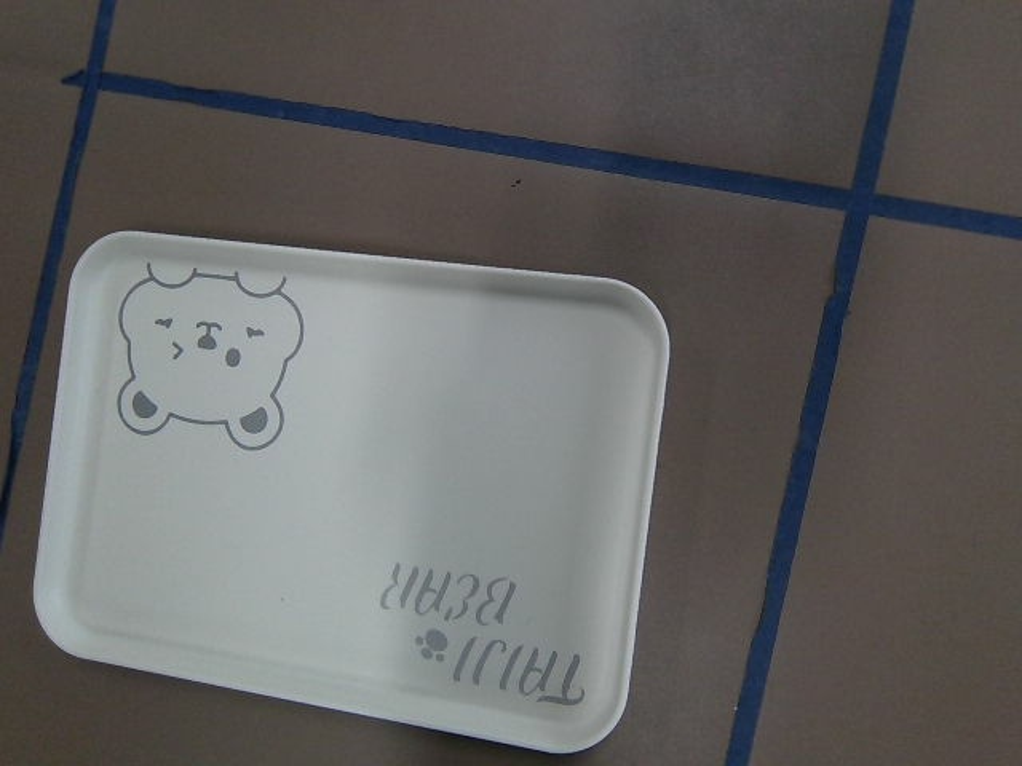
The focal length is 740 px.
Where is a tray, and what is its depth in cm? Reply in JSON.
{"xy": [348, 482], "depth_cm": 37.1}
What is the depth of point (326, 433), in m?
0.374
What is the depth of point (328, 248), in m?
0.377
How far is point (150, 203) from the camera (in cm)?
39.3
